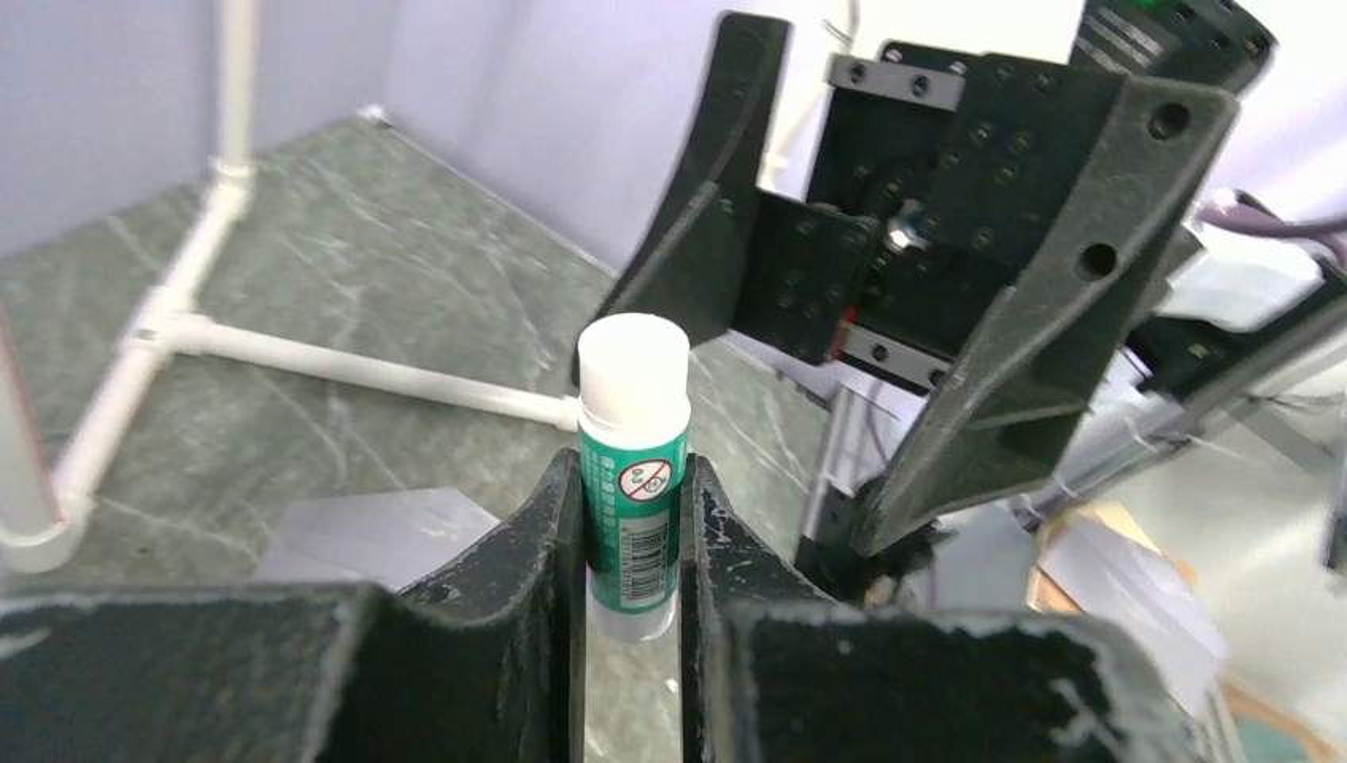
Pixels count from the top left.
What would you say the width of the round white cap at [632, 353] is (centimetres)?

1.7cm

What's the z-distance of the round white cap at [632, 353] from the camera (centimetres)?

10.8cm

